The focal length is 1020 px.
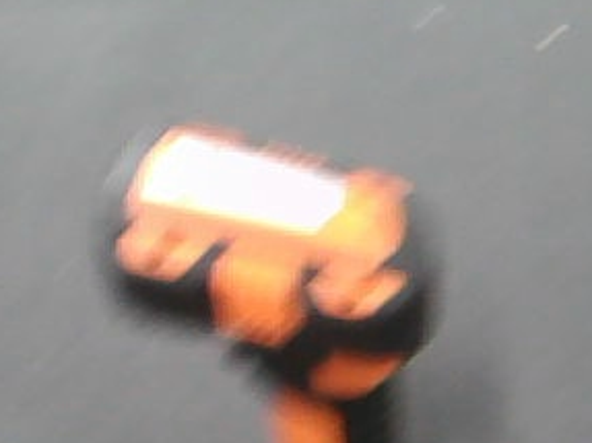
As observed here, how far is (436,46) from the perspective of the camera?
2.335 feet

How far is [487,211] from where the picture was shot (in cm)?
56.5

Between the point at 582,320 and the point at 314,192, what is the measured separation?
0.772 feet

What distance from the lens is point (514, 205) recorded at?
1.859 feet

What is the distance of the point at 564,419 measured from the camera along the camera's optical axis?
0.449m

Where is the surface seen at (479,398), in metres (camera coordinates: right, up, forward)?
(0.081, -0.079, 0.464)

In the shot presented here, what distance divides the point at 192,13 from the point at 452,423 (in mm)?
448

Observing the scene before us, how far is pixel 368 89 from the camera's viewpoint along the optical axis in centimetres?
67.7

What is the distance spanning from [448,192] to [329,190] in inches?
11.14

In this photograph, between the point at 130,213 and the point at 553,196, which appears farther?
the point at 553,196

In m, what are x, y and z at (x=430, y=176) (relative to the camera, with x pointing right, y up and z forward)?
(0.077, 0.026, 0.594)

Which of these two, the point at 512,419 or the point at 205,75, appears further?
the point at 205,75

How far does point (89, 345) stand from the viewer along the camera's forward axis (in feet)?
1.681

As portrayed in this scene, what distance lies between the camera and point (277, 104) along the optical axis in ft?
2.205

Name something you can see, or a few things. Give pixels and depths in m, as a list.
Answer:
- blurred scanner gun (296, 330): 0.294 m

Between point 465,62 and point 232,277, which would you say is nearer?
point 232,277

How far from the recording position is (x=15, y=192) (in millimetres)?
626

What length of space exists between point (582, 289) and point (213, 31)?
1.211 feet
